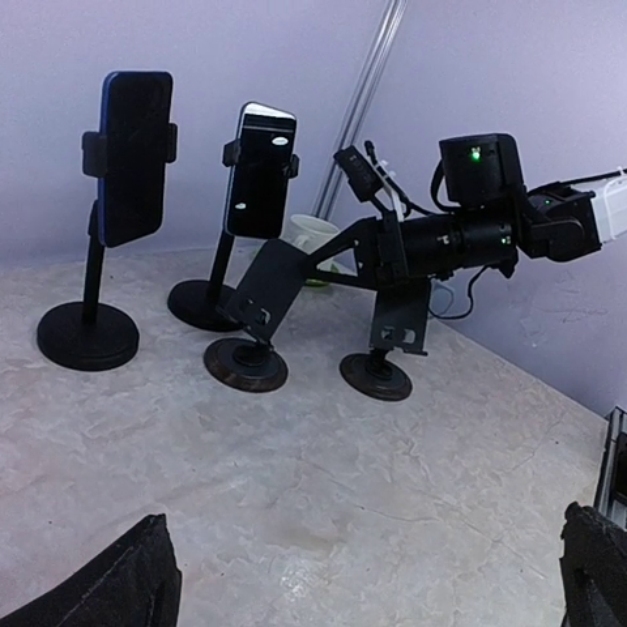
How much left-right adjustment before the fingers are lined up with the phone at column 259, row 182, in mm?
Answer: 109 mm to the left
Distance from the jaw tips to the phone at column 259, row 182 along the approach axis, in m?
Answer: about 0.421 m
